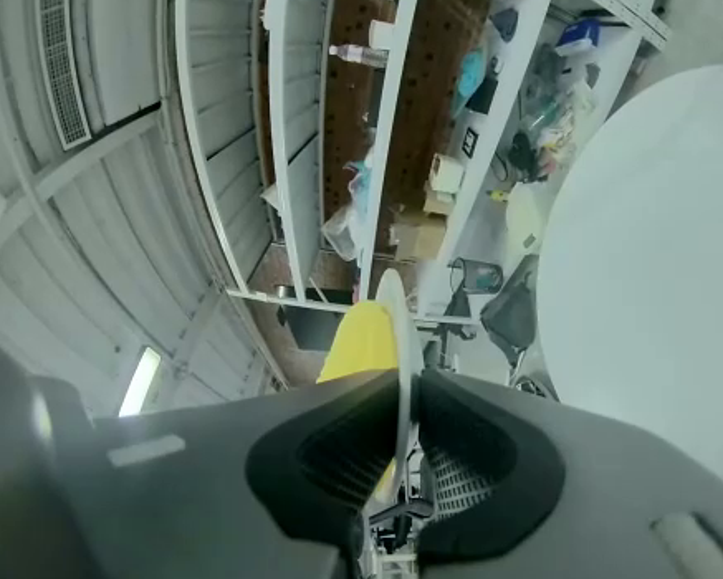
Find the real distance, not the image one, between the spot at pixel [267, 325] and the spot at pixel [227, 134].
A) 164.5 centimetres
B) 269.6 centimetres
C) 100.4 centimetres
B)
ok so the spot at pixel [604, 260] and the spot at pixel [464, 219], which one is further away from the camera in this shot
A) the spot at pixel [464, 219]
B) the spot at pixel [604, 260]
A)
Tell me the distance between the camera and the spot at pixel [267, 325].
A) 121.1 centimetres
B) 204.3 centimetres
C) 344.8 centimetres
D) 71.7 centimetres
C)
